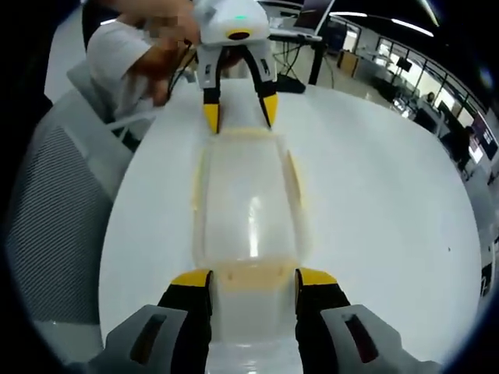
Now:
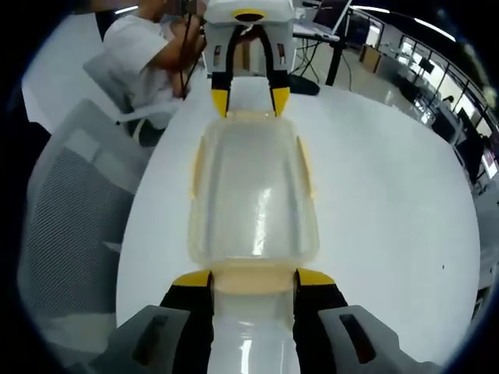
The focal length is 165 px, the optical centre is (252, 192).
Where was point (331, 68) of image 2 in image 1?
[313, 70]
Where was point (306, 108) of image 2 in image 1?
[294, 106]
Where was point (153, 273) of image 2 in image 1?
[138, 294]
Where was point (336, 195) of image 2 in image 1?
[336, 190]
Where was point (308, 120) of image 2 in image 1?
[297, 117]
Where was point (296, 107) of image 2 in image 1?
[284, 106]
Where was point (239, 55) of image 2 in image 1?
hidden
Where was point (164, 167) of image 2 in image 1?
[144, 172]
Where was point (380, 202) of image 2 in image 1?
[381, 194]
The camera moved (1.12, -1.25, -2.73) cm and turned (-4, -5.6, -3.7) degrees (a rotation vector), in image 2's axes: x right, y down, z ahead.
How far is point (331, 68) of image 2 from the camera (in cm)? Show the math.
Match in image 1: (313, 70)
Lens distortion: too large to triangulate
Estimated depth ≈ 48.3 cm
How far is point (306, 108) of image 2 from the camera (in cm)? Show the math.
Match in image 1: (294, 106)
Lens distortion: too large to triangulate
Estimated depth ≈ 30.4 cm
